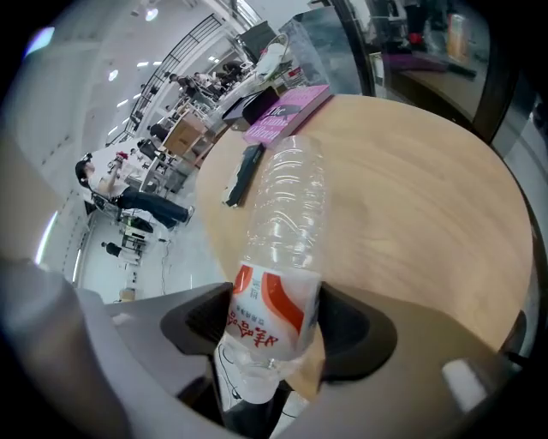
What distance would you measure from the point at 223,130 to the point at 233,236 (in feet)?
6.39

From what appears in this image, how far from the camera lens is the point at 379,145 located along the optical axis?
0.15 meters

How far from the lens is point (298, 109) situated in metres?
0.24

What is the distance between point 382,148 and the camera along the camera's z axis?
14.4 centimetres

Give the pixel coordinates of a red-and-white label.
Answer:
[272, 303]

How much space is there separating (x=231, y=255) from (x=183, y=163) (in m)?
2.70

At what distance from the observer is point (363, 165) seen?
15.5cm

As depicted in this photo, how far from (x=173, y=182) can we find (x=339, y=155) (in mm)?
3006

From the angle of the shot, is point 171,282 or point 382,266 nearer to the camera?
point 382,266

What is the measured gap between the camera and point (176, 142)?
1464mm

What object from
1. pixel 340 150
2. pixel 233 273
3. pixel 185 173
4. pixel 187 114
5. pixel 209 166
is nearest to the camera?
pixel 340 150

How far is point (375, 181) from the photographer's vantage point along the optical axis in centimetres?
14.0

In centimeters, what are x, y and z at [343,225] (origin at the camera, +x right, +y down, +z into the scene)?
(8.9, 0.7, 14.9)

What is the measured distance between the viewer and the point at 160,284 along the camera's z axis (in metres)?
1.56

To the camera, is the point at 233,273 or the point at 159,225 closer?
the point at 233,273

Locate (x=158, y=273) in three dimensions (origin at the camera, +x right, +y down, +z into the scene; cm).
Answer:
(-194.7, 92.3, 172.5)

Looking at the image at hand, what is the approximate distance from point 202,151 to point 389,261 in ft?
8.22

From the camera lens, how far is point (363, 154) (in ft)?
0.52
